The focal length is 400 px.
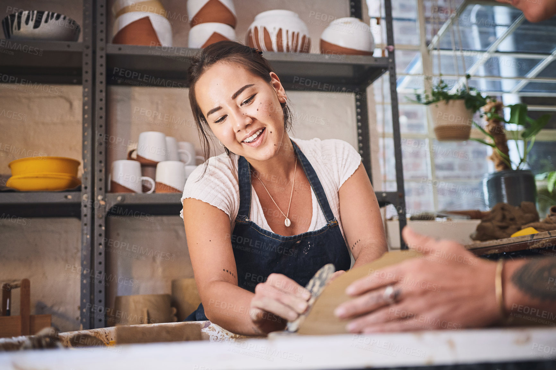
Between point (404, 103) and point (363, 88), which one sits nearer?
point (363, 88)

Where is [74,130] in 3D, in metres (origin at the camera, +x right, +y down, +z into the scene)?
(-0.94, -0.25, 1.86)

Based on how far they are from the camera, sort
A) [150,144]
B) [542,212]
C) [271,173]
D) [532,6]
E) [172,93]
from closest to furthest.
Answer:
[532,6], [271,173], [150,144], [172,93], [542,212]

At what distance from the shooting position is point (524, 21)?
10.1 ft

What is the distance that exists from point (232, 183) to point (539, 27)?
10.3ft

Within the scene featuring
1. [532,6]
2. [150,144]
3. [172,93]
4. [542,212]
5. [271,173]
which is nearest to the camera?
[532,6]

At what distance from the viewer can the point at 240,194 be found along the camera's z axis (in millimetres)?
1234

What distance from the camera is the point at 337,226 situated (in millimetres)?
1269

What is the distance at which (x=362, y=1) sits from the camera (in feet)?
7.17

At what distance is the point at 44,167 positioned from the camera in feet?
4.74

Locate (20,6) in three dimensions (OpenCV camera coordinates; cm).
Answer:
(-120, -83, 187)

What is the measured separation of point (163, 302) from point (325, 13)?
1.70 m

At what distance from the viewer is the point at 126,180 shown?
1515 millimetres

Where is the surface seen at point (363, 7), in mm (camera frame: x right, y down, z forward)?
(469, -972, 2209)

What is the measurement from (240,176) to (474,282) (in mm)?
869

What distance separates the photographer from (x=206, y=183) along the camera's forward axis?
3.71 ft

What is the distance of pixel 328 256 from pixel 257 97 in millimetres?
523

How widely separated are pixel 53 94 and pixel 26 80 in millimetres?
125

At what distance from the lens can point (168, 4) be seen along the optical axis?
6.57ft

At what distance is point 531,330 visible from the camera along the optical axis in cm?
36

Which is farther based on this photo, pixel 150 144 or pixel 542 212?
pixel 542 212

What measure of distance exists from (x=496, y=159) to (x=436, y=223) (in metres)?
0.54
